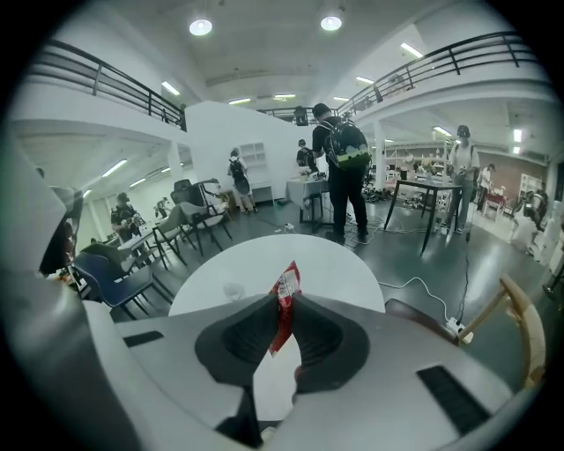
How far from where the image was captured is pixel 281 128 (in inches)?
154.12

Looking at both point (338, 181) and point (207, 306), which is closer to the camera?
point (207, 306)

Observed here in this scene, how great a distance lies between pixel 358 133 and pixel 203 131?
184.02 inches

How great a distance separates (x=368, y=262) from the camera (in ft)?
4.236

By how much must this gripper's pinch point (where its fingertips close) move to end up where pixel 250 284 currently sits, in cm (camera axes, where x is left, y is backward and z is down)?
(8.3, -23.4, 10.3)

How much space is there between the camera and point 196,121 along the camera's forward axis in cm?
325.5

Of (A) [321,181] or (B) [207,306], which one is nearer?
(B) [207,306]

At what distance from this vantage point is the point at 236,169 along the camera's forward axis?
9.617ft

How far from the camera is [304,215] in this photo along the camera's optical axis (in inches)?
103.63

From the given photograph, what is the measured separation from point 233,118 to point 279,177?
99.09 inches

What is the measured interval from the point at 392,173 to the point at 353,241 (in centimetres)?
417.8

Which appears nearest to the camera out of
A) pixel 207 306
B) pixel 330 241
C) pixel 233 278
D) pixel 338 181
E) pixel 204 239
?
pixel 207 306

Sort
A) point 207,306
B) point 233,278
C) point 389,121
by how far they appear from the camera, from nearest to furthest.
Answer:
point 207,306 < point 233,278 < point 389,121

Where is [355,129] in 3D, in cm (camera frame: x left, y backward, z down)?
(-67.5, -100.7, -91.5)

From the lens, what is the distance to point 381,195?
3566 millimetres

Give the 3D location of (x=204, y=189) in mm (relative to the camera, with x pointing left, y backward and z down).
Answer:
(1942, -2899, -898)

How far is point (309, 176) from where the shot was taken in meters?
1.835

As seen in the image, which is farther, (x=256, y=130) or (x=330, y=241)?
(x=256, y=130)

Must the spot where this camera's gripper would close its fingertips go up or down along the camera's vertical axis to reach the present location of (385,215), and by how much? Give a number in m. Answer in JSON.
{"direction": "up", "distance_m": 0.291}

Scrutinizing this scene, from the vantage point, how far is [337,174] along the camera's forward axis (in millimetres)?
1391

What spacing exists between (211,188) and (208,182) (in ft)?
0.587

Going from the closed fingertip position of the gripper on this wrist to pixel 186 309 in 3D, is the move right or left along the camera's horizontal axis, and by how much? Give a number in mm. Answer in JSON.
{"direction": "left", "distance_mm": 244}

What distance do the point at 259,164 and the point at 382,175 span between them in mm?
4229

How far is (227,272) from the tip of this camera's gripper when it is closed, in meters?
0.340

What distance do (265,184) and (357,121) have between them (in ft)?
14.948

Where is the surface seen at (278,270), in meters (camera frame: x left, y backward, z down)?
(0.015, -0.378, 0.129)

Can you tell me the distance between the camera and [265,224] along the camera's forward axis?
9.085ft
